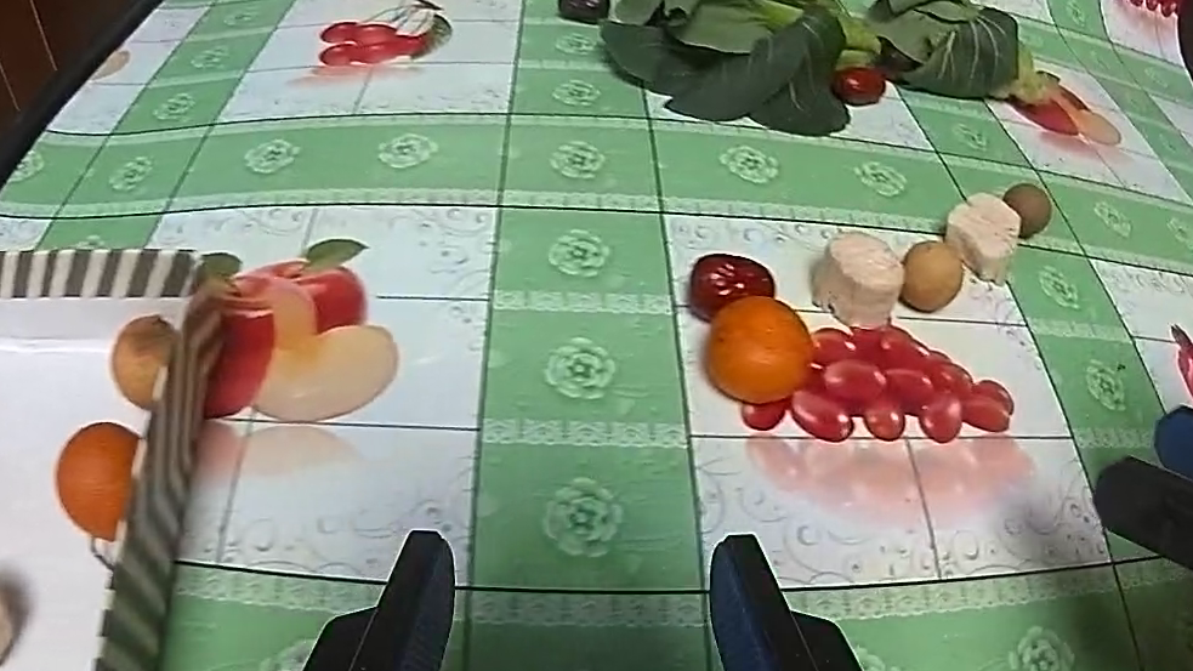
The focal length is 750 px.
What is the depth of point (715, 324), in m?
0.21
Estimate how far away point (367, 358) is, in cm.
22.0
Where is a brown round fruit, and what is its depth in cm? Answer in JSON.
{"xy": [1028, 200], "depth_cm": 26.2}
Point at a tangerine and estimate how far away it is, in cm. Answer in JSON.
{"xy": [759, 343], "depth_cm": 20.1}
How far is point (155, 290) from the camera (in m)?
0.20
